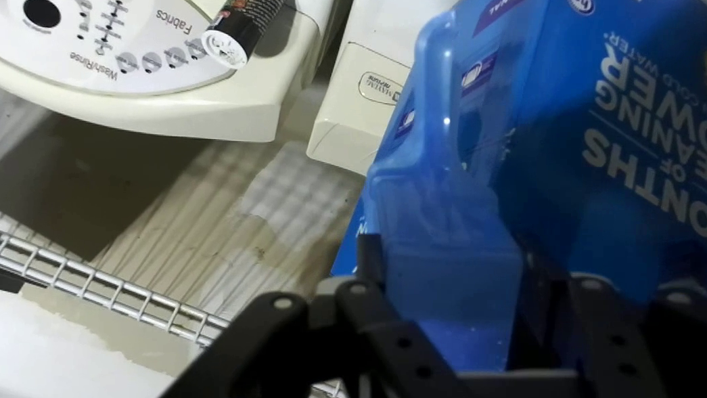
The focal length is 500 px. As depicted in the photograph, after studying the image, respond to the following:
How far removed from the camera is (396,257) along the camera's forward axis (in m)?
0.156

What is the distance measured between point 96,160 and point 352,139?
1.558ft

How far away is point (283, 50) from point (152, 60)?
0.123m

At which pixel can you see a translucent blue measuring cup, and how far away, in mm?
[443,217], 171 mm

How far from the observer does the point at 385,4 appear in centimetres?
42.4

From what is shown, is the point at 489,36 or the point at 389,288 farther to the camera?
the point at 489,36

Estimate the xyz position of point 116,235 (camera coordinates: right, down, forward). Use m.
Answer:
(-0.347, 0.053, 0.730)

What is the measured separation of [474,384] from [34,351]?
0.759 meters

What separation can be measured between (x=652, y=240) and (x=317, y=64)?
0.368m

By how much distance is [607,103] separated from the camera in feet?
0.859

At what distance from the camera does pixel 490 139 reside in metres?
0.242

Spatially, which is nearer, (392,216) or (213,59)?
(392,216)

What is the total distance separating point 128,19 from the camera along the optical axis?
1.519 ft

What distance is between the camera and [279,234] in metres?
0.760

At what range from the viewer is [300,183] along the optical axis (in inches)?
31.30

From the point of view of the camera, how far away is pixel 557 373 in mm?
97

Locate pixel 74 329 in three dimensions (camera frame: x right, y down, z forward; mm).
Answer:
(-384, 180, 685)

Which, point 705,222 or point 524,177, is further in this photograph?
point 705,222
